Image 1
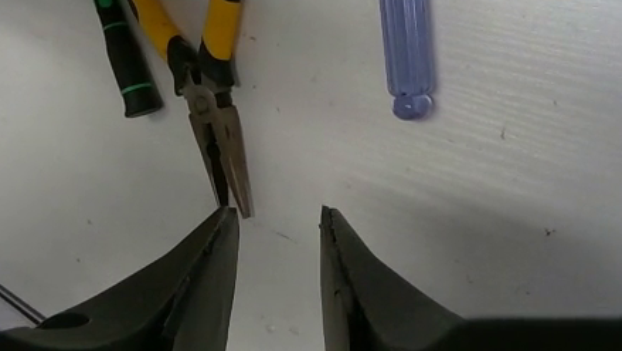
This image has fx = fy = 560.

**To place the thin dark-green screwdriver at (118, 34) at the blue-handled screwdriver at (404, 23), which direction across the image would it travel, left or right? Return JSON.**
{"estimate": "right"}

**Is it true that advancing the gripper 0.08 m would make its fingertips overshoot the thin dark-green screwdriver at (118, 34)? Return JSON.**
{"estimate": false}

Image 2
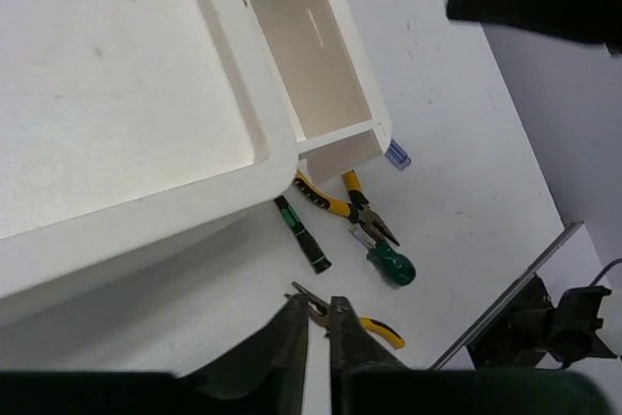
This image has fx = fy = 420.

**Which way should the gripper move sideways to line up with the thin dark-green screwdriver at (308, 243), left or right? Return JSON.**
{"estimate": "left"}

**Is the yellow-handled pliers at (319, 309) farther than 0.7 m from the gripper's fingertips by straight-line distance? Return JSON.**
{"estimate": false}

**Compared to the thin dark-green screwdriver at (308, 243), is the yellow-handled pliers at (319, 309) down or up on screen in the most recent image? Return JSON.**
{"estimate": "down"}

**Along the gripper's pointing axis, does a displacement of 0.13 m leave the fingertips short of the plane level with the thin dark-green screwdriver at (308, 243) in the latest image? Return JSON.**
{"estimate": true}

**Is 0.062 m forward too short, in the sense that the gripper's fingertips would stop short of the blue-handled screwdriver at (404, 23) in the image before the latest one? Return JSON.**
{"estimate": true}

